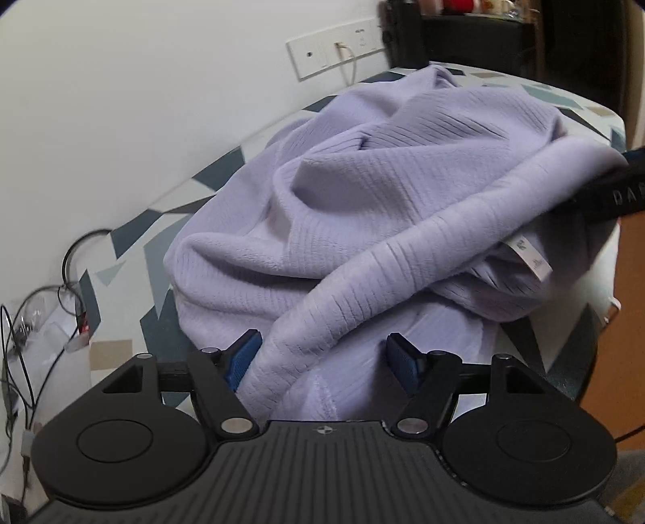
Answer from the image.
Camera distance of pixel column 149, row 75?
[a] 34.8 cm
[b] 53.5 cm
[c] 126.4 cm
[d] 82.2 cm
[a]

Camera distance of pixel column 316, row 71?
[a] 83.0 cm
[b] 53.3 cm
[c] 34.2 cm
[b]

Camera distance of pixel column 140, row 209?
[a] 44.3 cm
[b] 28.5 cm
[a]

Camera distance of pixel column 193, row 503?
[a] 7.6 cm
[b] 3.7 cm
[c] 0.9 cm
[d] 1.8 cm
[b]

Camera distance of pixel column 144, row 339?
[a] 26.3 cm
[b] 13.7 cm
[a]

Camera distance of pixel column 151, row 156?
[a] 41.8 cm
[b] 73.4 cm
[a]

